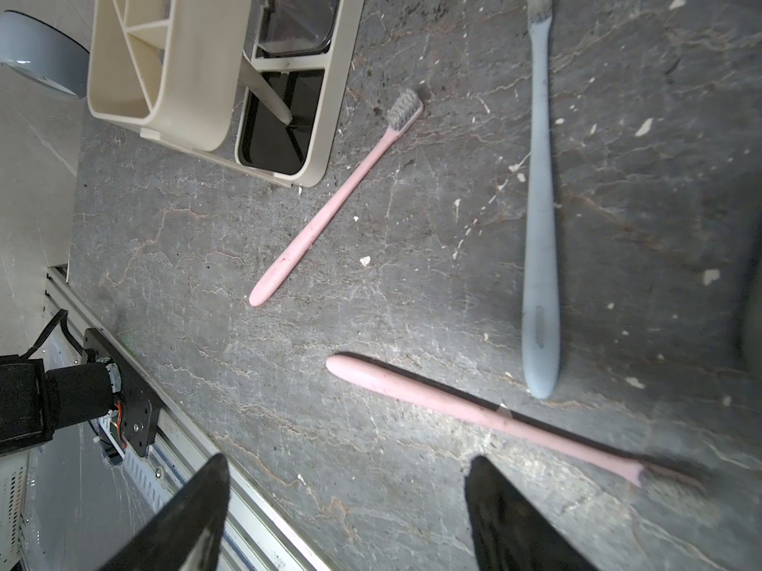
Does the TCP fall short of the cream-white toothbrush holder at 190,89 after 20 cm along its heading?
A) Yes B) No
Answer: B)
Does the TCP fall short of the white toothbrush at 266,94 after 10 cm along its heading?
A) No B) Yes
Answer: B)
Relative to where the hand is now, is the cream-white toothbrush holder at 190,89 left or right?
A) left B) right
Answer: A)
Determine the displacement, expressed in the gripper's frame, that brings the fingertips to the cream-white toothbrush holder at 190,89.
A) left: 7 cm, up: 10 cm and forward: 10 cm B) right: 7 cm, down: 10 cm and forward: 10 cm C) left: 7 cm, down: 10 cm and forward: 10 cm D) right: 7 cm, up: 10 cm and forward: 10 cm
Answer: A)
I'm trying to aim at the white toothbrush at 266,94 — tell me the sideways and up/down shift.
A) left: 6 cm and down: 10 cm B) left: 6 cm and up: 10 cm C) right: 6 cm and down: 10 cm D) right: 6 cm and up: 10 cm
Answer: B)
